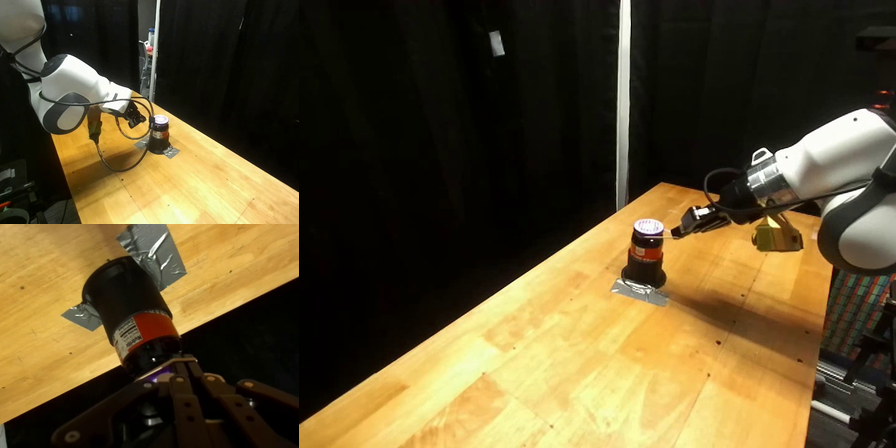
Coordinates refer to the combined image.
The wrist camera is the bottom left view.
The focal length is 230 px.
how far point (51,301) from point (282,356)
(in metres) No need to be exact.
~0.82 metres.

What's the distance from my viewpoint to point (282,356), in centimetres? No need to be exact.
~82 centimetres.

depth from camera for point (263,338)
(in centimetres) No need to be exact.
~88 centimetres.

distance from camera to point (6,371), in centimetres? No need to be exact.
~35 centimetres.

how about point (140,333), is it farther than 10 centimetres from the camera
Yes.

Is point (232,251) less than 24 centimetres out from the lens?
No.

